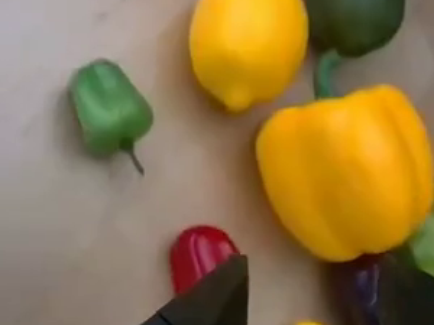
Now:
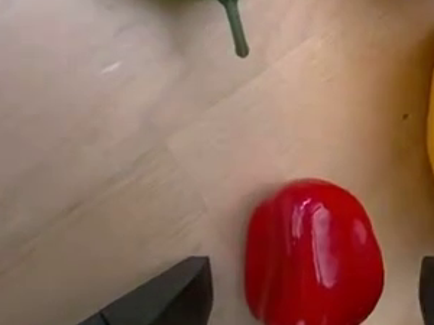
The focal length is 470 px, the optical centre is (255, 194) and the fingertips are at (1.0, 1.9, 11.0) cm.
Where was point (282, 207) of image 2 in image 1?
[181, 244]
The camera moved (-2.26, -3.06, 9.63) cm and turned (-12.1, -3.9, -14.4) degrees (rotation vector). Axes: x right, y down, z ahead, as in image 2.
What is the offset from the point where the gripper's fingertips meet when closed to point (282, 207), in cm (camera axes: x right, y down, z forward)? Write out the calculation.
Match in image 1: (181, 244)
Lens distortion: small
Without the rotation = (181, 244) rotated by (12.1, 3.9, 14.4) degrees = (215, 129)
Disparity in y = 129 − 207 = -78 px
Pixels from centre = 129 − 194 = -65 px
Depth = (focal length × move down − pixels from centre × move ahead) ÷ disparity = (470 × (-3.06) − (-65) × 9.63) ÷ (-78) = (-1438.2 − (-625.95)) ÷ (-78) = -812.25 ÷ (-78) = 10.4 cm
Right of the camera = (x − centre x) × depth ÷ focal length = (282 − 255) × 10.4 ÷ 470 = 0.6 cm
Down from the camera = (y − centre y) × depth ÷ focal length = (207 − 194) × 10.4 ÷ 470 = 0.3 cm
Offset = (right, down, depth) − fingertips = (0.6, 0.3, 10.4) − (1.0, 1.9, 11.0) = (-0.4, -1.6, -0.6) cm
Between the fingers? maybe
